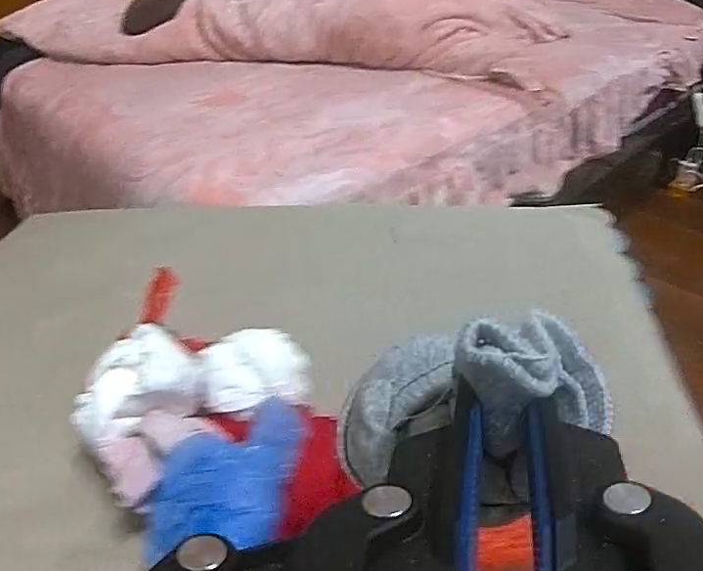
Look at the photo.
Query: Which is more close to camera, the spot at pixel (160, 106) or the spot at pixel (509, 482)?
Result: spot at pixel (509, 482)
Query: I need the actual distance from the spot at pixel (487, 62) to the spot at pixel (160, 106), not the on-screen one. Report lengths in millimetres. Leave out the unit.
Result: 595
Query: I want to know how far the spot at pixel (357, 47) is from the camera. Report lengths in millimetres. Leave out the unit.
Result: 1070
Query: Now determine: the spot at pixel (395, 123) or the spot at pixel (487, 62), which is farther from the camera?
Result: spot at pixel (487, 62)
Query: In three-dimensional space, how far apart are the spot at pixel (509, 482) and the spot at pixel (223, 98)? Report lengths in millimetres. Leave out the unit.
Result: 962
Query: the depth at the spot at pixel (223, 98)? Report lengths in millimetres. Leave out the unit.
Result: 971
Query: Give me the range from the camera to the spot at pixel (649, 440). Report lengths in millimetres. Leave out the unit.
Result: 298
